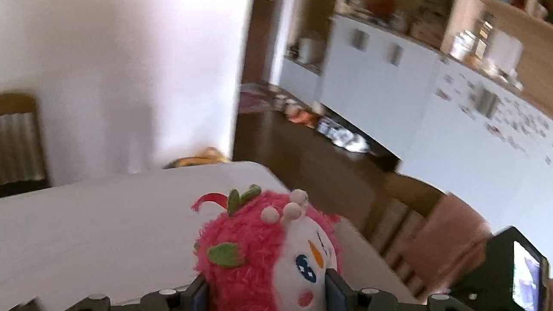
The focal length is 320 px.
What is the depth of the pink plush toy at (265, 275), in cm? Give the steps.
True size ≈ 4.9 cm
Edge pixels: (205, 279), (325, 273)
Apparent size = sqrt((325 - 205)^2 + (279 - 273)^2) = 120 px
Distance from the camera = focal length * true size / apparent size = 320 * 4.9 / 120 = 13.1 cm
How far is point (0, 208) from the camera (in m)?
0.46
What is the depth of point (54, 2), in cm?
74.2
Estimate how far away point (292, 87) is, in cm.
289.6
